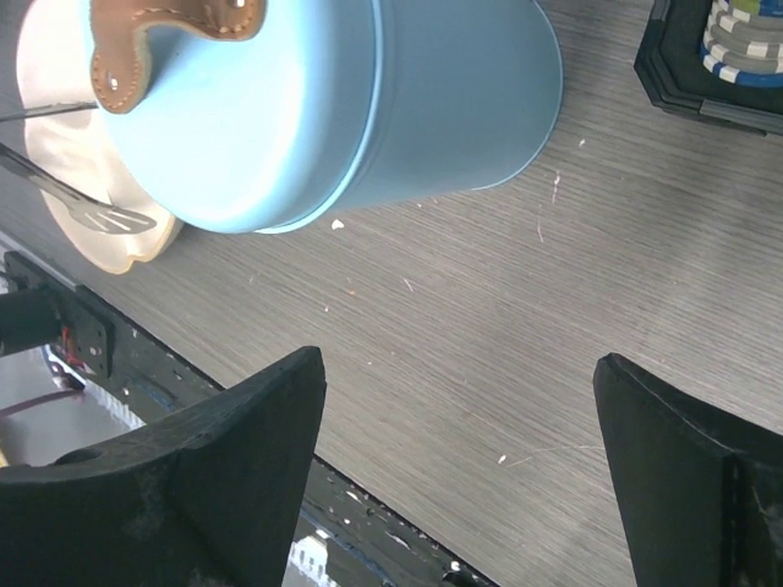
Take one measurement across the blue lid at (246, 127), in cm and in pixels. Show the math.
Physical span ≈ 5.0 cm
Edges: (241, 42), (253, 230)
Span in the image = √((253 - 241)² + (230 - 42)²) = 188 px
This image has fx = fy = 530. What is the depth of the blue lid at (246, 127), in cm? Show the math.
Depth = focal length · physical span / span in the image = 530 · 5.0 / 188 = 14.1 cm
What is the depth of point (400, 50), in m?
0.143
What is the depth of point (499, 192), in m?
0.288
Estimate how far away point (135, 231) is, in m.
0.391
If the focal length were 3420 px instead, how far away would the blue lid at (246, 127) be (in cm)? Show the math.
Depth = focal length · physical span / span in the image = 3420 · 5.0 / 188 = 91.0 cm
